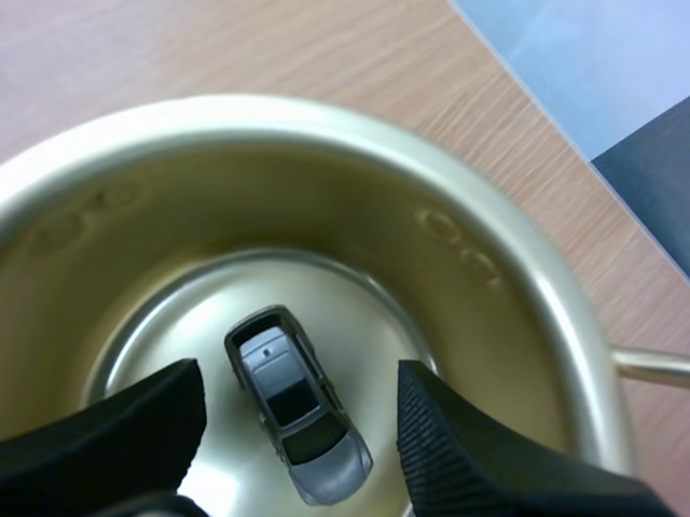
Question: How far does the camera sit from the surface at <295, 493> (centimeters)? Format: JSON
Answer: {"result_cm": 14.5}

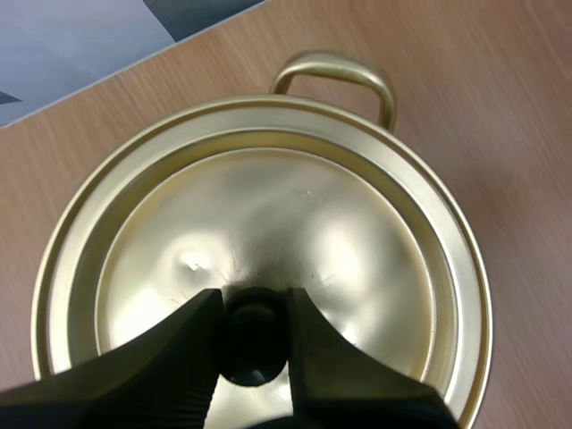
Question: How far does the camera sit from the surface at <53, 197> (centimeters)? Format: JSON
Answer: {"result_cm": 22.6}

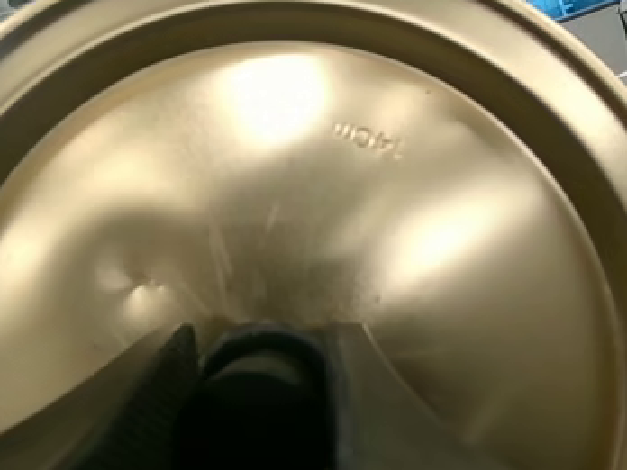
Question: How far does the camera sit from the lid @ <343, 180> (centimeters)? Format: JSON
Answer: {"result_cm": 14.6}

